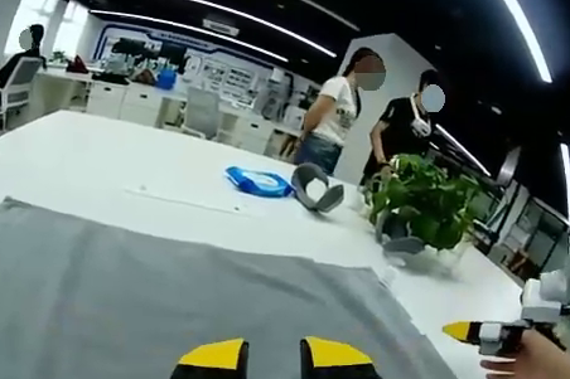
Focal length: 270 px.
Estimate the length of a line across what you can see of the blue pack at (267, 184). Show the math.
Actual size ≈ 18.3 cm
Opposite edges: (228, 178), (291, 189)
Apparent size = √((291 - 228)² + (189 - 178)²) = 64 px
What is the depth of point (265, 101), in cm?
338.6
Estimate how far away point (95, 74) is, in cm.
199.4
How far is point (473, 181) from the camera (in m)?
0.661
